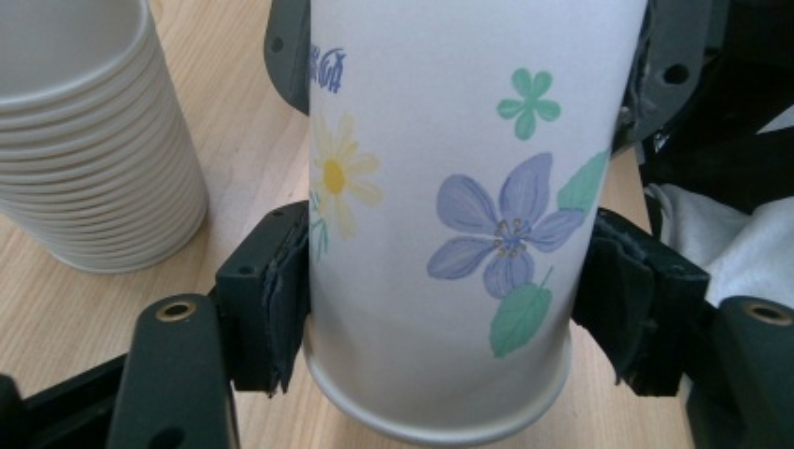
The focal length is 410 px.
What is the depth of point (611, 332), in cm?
8.2
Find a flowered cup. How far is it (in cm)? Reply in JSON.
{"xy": [450, 232], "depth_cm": 6.4}
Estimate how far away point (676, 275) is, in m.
0.068
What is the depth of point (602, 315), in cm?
8.6
